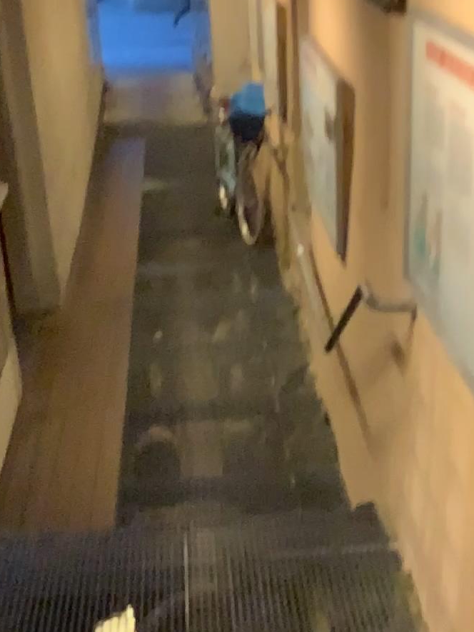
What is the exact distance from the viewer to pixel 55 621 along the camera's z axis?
399 centimetres

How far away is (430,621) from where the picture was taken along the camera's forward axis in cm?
386

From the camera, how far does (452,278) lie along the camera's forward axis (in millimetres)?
3266

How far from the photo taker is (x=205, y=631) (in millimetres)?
3891

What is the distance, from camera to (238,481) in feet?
16.1

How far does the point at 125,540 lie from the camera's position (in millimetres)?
4502

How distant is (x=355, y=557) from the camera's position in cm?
426

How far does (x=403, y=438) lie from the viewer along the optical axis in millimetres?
4214
